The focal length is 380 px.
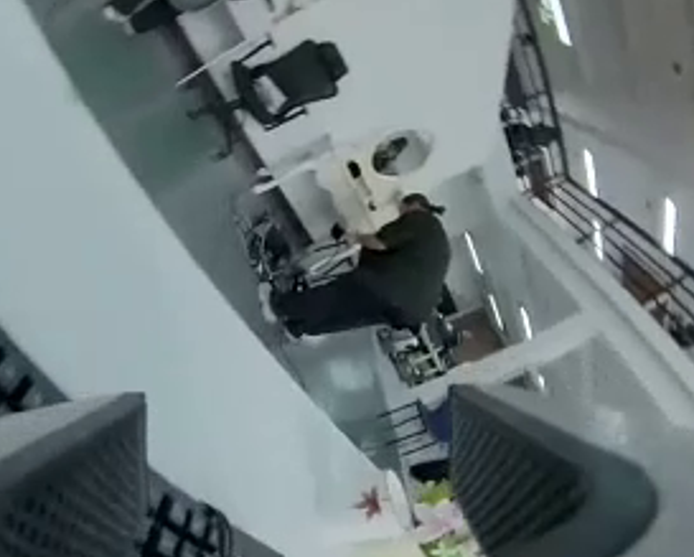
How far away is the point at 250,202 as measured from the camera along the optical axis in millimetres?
2766

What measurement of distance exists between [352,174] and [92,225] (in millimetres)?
3030

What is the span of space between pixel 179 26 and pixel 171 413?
314.3 centimetres

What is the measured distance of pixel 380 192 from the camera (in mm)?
3394

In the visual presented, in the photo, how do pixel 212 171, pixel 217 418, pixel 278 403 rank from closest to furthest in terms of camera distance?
pixel 217 418 < pixel 278 403 < pixel 212 171

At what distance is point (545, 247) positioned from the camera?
171.43 inches

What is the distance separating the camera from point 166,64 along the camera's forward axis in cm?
217.6

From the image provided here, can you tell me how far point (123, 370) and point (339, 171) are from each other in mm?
2807

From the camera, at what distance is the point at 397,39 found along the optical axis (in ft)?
8.672

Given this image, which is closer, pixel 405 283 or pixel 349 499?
pixel 349 499

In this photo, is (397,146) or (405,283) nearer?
(405,283)

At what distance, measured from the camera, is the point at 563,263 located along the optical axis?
4103 millimetres

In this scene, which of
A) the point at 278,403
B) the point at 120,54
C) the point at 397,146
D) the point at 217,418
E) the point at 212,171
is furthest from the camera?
the point at 397,146

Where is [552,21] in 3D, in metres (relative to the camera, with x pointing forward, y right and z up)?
(5.659, 3.925, 4.418)

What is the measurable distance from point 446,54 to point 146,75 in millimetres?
2327

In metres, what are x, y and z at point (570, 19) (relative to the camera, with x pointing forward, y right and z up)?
(5.448, 4.168, 4.341)

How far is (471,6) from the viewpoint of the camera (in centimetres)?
253.9

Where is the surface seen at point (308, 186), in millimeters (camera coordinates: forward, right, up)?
(3344, -332, 813)

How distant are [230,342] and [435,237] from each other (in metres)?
2.022

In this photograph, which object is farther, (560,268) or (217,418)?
(560,268)

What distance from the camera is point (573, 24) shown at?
5.471 meters

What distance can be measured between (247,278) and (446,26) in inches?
97.22

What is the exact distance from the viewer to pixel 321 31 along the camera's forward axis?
8.268 ft
